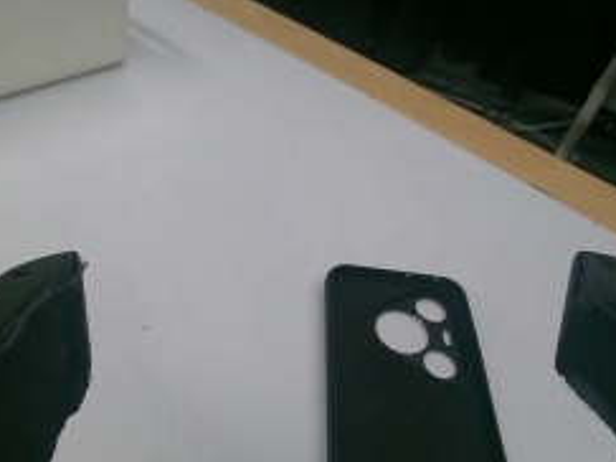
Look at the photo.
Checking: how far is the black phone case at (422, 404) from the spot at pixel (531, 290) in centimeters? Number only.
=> 12.1
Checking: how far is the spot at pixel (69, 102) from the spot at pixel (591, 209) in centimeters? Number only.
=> 40.5
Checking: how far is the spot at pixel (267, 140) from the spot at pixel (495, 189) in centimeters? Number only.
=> 16.9
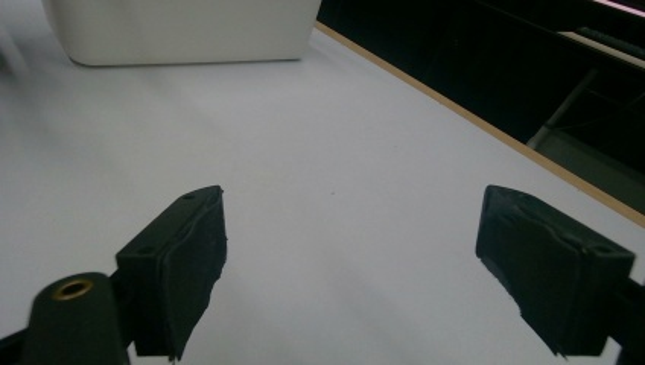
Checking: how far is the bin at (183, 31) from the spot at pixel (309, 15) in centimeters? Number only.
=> 15.4
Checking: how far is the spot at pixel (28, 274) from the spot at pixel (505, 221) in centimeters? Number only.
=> 19.7
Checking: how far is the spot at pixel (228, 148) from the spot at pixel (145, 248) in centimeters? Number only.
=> 20.8
